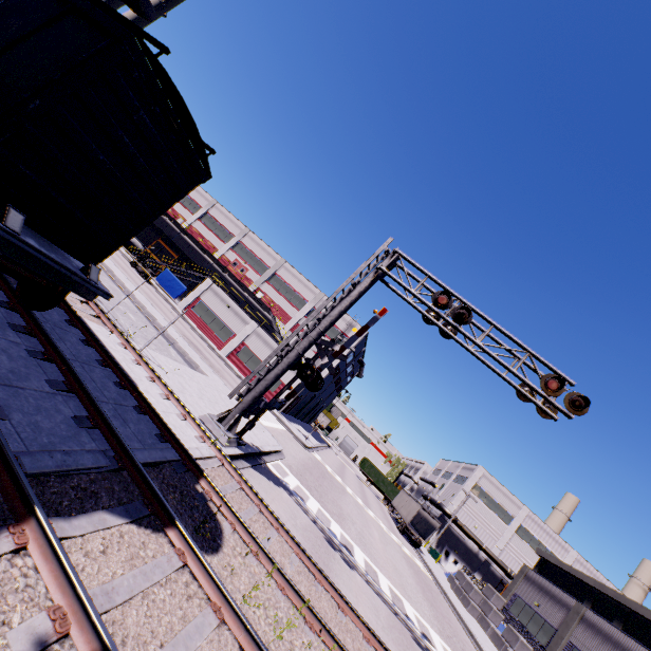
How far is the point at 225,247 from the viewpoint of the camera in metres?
51.0

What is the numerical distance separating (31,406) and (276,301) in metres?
43.3

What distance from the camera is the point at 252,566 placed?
20.7 feet

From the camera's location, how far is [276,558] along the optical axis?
7.47 metres

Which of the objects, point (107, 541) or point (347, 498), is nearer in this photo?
point (107, 541)

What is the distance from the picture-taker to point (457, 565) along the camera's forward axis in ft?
163

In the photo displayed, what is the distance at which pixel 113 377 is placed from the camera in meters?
8.00

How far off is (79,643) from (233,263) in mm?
50145

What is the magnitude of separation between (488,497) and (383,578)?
46.6m

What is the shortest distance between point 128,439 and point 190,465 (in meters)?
1.59

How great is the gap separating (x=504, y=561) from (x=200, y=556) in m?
61.2

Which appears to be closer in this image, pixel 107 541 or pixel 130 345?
pixel 107 541

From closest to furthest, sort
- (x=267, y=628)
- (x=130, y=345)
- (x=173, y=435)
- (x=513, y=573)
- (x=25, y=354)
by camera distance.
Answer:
(x=267, y=628) < (x=25, y=354) < (x=173, y=435) < (x=130, y=345) < (x=513, y=573)

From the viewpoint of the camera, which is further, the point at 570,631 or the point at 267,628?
the point at 570,631

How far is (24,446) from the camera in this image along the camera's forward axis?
417 cm

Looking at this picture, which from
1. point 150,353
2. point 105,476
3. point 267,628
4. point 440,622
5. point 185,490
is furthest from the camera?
point 440,622

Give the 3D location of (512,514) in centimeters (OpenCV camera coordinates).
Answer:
(2835, 2859, 5142)

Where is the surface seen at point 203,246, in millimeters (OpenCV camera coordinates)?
(-17218, -11194, 47701)

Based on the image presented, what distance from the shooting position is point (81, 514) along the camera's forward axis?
4.10m

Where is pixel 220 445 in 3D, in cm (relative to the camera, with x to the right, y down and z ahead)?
(-323, 366, 1041)

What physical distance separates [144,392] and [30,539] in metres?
5.90

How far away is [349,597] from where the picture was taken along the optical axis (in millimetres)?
9732

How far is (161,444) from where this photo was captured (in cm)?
721
